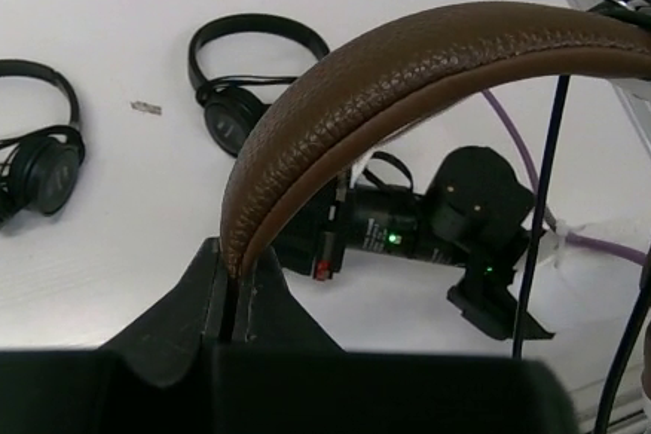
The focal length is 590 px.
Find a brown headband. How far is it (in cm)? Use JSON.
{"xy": [421, 63], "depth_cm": 10.4}
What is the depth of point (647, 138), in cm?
69.0
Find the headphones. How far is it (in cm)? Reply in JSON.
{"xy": [37, 174], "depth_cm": 48.1}
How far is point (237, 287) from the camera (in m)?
0.11
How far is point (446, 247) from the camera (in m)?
0.47
